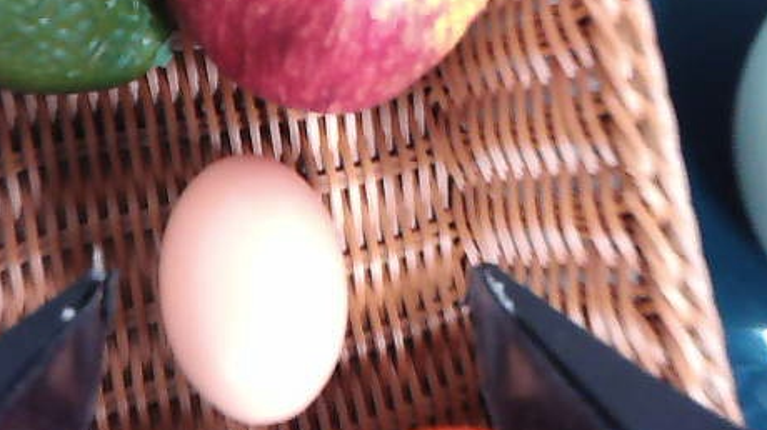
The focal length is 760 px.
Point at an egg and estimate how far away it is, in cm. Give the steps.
Position in the image: (254, 292)
Endpoints: (253, 157), (253, 424)
Size in pixels = 424 - 157 = 267 px
Actual size ≈ 5.9 cm
Distance from the camera = focal length * actual size / size in pixels = 760 * 5.9 / 267 = 16.8 cm
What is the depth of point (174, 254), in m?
0.169
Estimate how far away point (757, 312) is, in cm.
23.1
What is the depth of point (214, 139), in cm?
20.3
